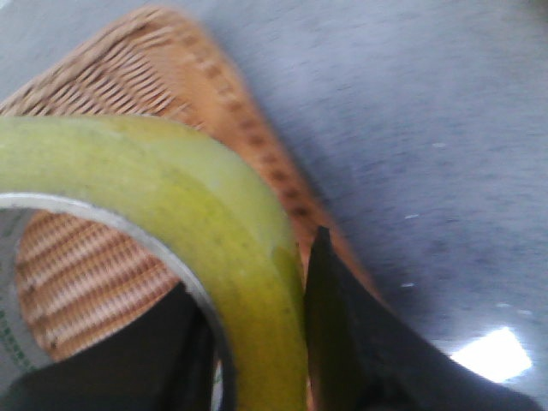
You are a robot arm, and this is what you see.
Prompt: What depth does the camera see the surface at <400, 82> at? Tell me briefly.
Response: 278 mm, roughly.

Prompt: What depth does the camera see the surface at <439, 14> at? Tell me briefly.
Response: 281 mm, roughly.

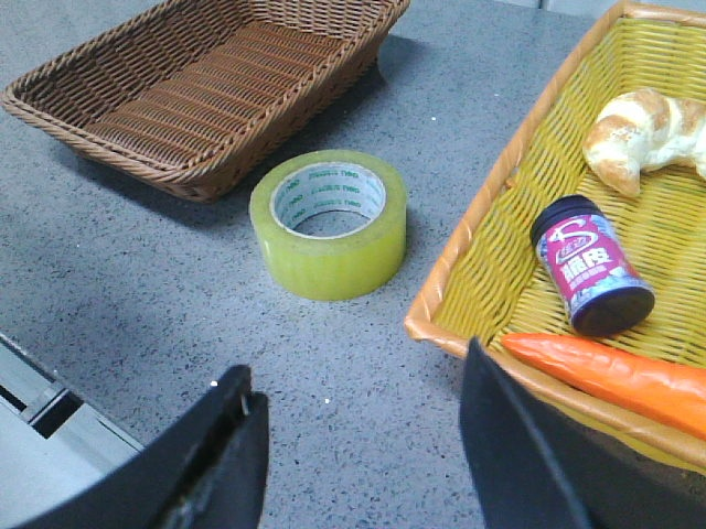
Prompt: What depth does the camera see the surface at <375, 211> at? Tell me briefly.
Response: 420 mm, roughly.

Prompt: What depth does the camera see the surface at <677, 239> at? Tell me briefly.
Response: 387 mm, roughly.

